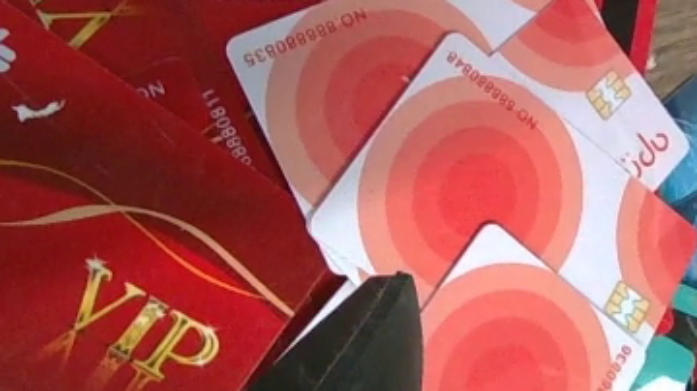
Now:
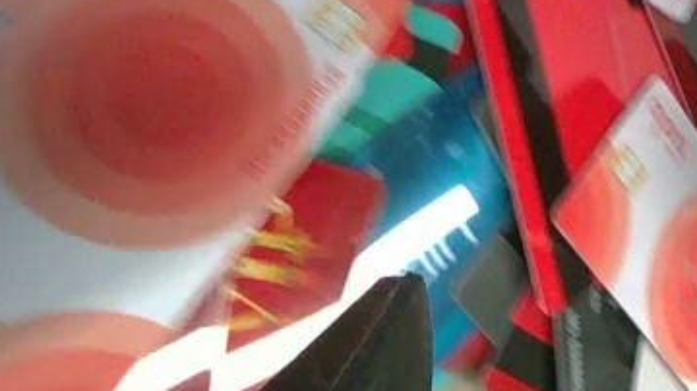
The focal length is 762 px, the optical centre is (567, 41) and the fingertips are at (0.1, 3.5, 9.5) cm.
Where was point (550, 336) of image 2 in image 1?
out of view
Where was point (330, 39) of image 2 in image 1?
[622, 323]
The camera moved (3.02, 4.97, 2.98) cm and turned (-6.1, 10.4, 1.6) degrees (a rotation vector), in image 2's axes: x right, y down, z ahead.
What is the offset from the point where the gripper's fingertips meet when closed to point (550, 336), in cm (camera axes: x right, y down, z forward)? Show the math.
In image 1: out of view, so can't triangulate
Estimated depth ≈ 19.4 cm
Right of the camera = (x - centre x) * depth / focal length = (550 - 567) * 19.4 / 762 = -0.4 cm
Down from the camera = (y - centre y) * depth / focal length = (336 - 41) * 19.4 / 762 = 7.5 cm
Offset = (right, down, depth) - fingertips = (-0.4, 7.5, 19.4) - (0.1, 3.5, 9.5) = (-0.5, 4.0, 9.9) cm
Between the fingers? no
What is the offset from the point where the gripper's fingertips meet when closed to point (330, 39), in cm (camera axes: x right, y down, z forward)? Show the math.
In image 1: (622, 323)
Lens distortion: small
With the camera's turn undone = (622, 323) rotated by (6.1, -10.4, -1.6) degrees = (490, 235)
Disparity in y = 235 - 39 = 196 px
Pixels from centre = 235 - 41 = 194 px
Depth = (focal length * move down - pixels from centre * move ahead) / disparity = (762 * 4.97 - 194 * 2.98) / 196 = (3787.14 - 578.12) / 196 = 3209.02 / 196 = 16.4 cm
Right of the camera = (x - centre x) * depth / focal length = (330 - 567) * 16.4 / 762 = -5.1 cm
Down from the camera = (y - centre y) * depth / focal length = (39 - 41) * 16.4 / 762 = 0.0 cm
Offset = (right, down, depth) - fingertips = (-5.1, 0.0, 16.4) - (0.1, 3.5, 9.5) = (-5.2, -3.5, 6.9) cm
Between the fingers? no
